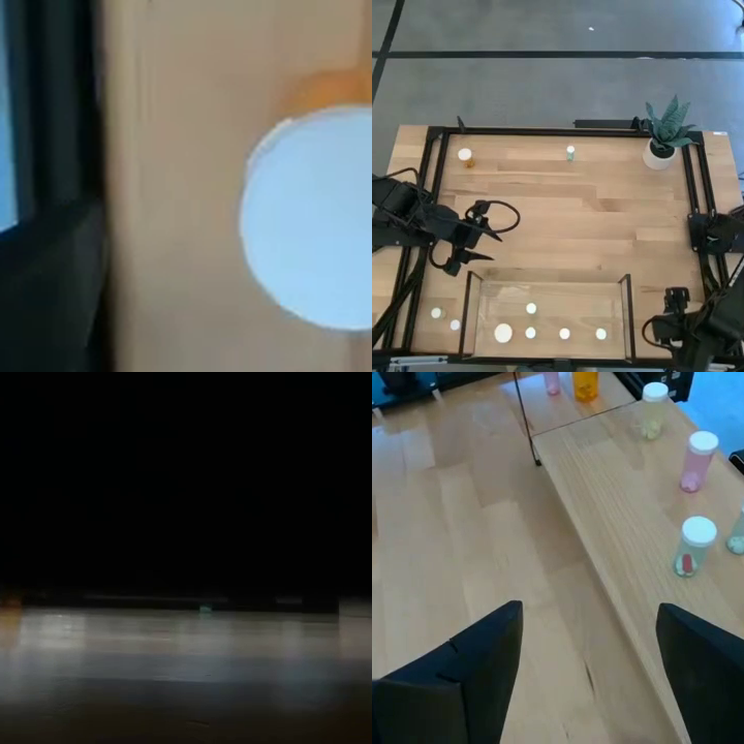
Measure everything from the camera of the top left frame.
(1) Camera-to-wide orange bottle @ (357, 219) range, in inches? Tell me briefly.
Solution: Looks like 5.6 inches.
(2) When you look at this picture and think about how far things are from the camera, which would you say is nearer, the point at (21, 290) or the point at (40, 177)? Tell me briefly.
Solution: the point at (21, 290)
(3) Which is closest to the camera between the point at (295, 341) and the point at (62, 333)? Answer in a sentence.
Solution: The nearer one is the point at (62, 333).
